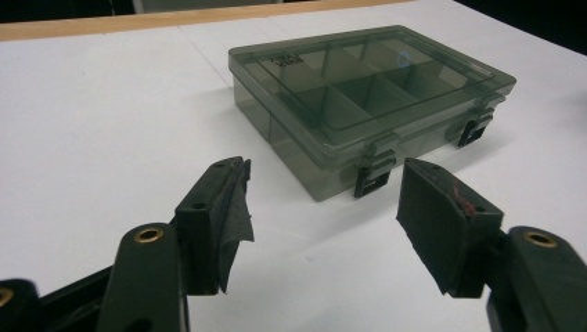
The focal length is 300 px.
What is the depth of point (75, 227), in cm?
16.2
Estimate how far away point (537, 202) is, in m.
0.220
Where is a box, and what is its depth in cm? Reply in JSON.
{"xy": [367, 90], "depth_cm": 24.8}
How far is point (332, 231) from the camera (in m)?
0.181
